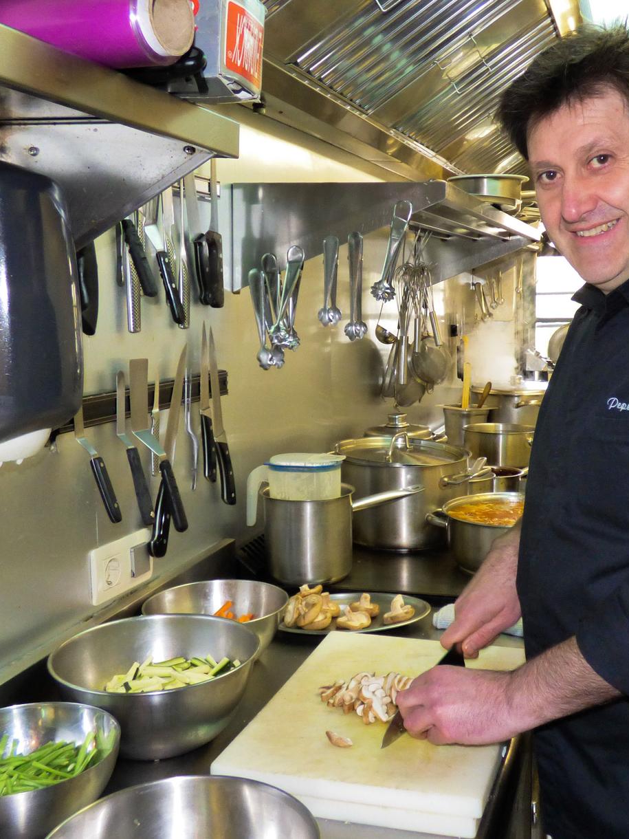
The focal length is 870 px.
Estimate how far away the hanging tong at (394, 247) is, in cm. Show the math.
Edges: (404, 200), (382, 302)
True size parallel to the image plane ≈ 24.3 cm
Apparent size = √((404 - 382)² + (302 - 200)²) = 104 px
Distance = focal length · true size / apparent size = 870 · 24.3 / 104 = 203.3 cm
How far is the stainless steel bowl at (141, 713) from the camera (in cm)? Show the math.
Edges: (47, 660), (256, 660)
True size parallel to the image plane ≈ 29.5 cm
Apparent size = 256 - 47 = 209 px
Distance = focal length · true size / apparent size = 870 · 29.5 / 209 = 122.8 cm
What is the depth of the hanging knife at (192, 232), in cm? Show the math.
Edges: (190, 174), (196, 302)
True size parallel to the image plane ≈ 25.0 cm
Apparent size = √((196 - 190)² + (302 - 174)²) = 128 px
Distance = focal length · true size / apparent size = 870 · 25.0 / 128 = 169.9 cm
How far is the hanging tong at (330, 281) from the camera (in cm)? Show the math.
Edges: (329, 235), (329, 326)
True size parallel to the image plane ≈ 21.1 cm
Apparent size = 326 - 235 = 91 px
Distance = focal length · true size / apparent size = 870 · 21.1 / 91 = 201.7 cm
